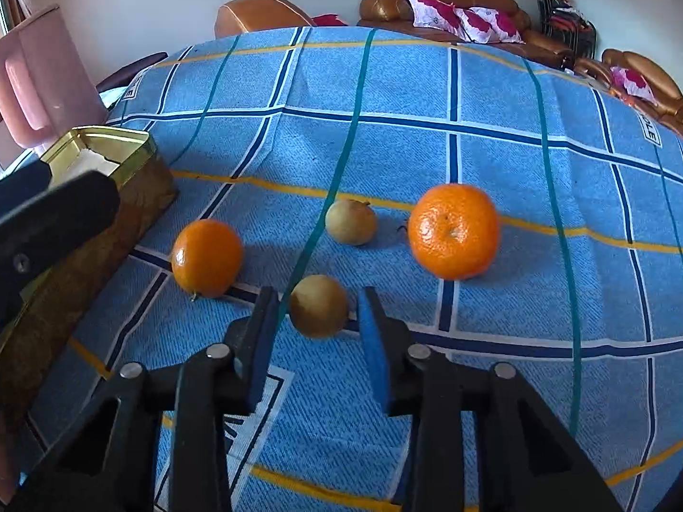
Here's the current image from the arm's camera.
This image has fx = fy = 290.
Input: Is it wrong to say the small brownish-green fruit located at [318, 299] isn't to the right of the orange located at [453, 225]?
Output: no
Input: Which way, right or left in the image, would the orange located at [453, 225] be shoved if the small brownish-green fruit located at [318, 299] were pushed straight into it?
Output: right
